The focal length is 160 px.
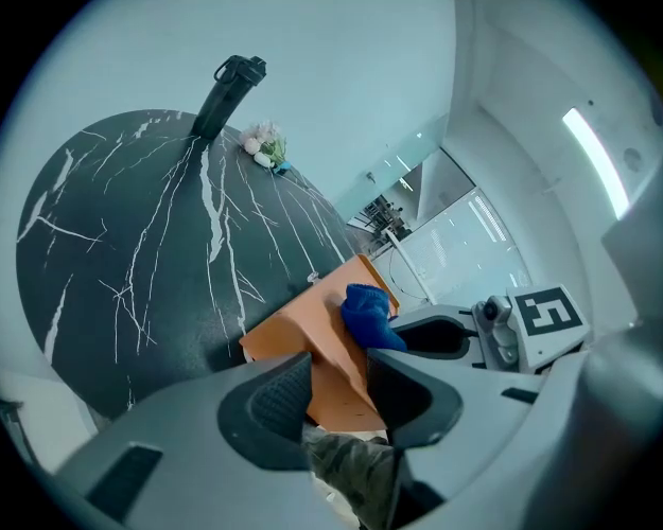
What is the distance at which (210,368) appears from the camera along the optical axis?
0.101 m

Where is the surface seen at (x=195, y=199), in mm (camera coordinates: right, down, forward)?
(-190, -93, 179)

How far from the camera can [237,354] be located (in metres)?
0.125

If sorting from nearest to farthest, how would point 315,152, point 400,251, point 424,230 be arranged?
point 315,152, point 400,251, point 424,230

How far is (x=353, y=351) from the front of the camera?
0.398ft

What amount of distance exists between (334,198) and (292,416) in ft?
7.270

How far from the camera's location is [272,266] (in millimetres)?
227

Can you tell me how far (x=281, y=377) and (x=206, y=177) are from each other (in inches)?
12.44

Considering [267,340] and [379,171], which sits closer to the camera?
[267,340]

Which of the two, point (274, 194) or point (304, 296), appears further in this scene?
point (274, 194)

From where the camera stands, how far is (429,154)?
2100mm

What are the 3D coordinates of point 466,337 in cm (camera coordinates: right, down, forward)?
(13.3, 7.1, 12.1)

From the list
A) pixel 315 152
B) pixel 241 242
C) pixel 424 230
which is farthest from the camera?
pixel 424 230

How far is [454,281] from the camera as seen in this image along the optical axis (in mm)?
2163

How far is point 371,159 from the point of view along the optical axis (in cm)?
170.4

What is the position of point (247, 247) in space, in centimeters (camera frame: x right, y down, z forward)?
(-11.8, -2.5, 21.1)

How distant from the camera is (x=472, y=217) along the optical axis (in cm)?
197.4

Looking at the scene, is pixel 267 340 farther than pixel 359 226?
No

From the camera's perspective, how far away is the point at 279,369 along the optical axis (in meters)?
0.067

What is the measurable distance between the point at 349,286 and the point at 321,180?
5.840 ft

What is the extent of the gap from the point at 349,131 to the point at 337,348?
67.41 inches

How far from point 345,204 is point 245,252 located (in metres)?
2.280

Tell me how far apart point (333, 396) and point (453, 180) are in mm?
3237
